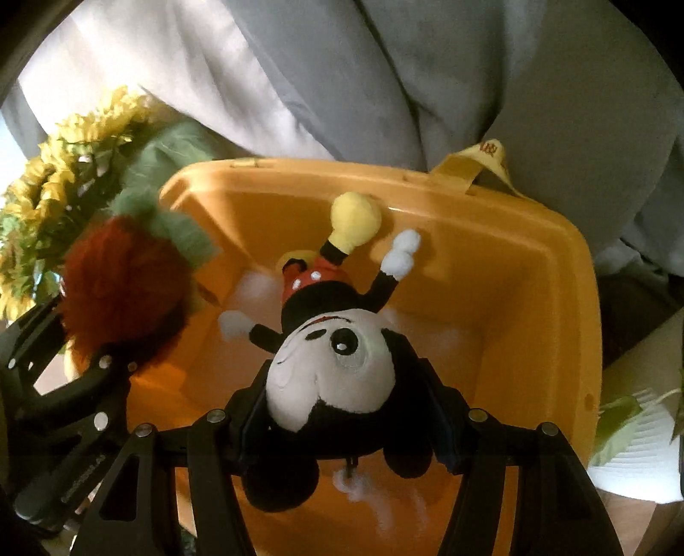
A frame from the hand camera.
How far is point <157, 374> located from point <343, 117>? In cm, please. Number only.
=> 26
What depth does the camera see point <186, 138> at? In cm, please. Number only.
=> 17
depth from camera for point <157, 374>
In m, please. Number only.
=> 0.19
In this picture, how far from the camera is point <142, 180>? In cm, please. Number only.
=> 16
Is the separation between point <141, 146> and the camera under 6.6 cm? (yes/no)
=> No
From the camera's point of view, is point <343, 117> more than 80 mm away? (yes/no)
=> Yes
